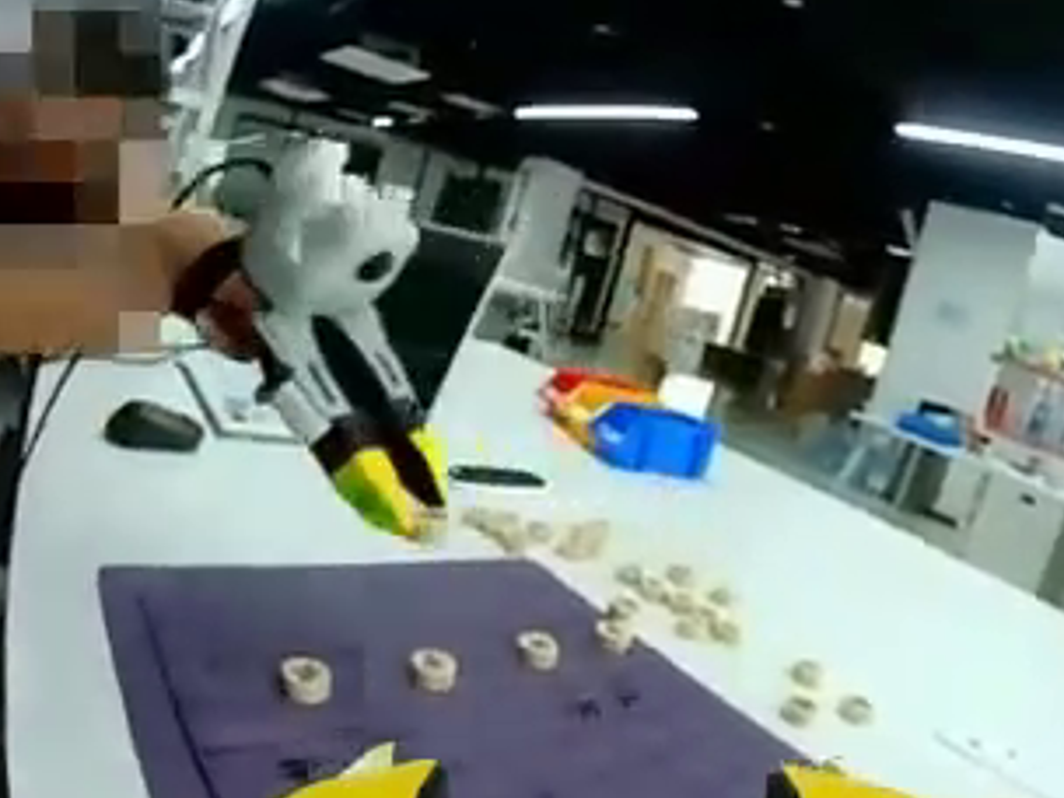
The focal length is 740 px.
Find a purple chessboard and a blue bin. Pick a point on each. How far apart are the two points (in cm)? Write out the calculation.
Purple chessboard: pixel (607, 782), depth ≈ 36.4 cm
Blue bin: pixel (638, 439), depth ≈ 105.6 cm
Offset in the image plane ≈ 18.0 cm
Depth offset = 105.6 - 36.4 = 69.2 cm
Total distance = √(offset in the image plane² + depth offset²) = √(18.0² + 69.2²) = 71.5 cm
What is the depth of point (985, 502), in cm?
296.7
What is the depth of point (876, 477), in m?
4.235
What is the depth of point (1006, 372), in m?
3.707
